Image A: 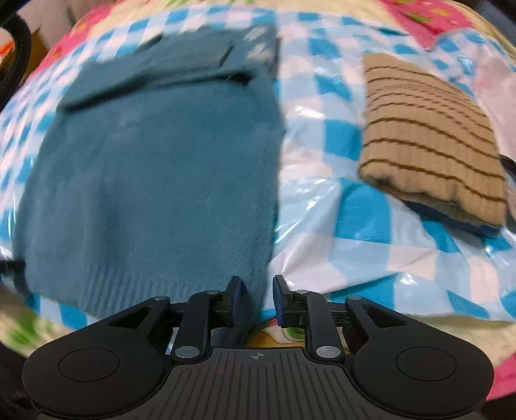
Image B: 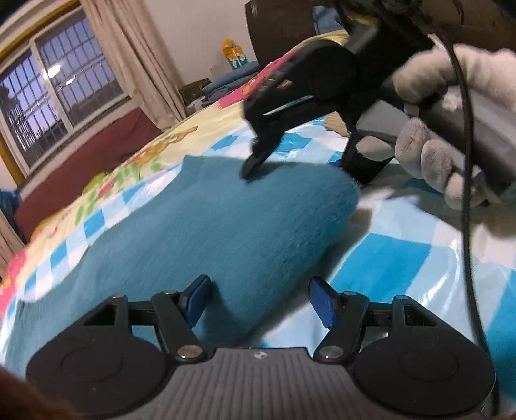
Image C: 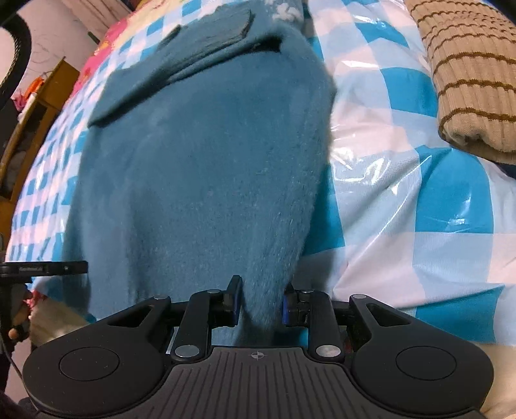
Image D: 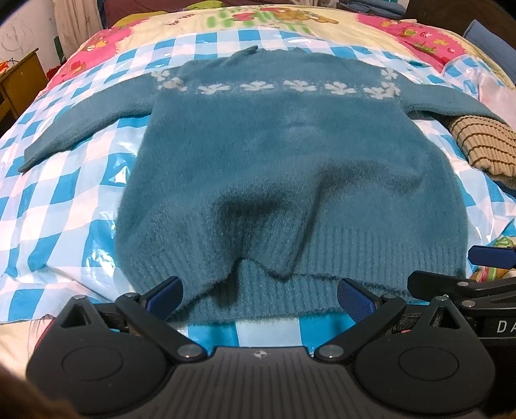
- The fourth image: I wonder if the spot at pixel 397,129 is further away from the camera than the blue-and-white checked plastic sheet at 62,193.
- yes
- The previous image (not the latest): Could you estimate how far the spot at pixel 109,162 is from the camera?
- Close to 299 millimeters.
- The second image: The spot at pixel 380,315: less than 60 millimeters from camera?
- no
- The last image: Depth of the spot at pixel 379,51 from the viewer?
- That's 527 millimeters.
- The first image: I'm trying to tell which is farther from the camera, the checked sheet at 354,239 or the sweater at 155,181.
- The sweater is further.
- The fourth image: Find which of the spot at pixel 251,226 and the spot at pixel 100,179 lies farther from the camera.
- That's the spot at pixel 100,179.
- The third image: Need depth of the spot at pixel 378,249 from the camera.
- Around 113 millimeters.
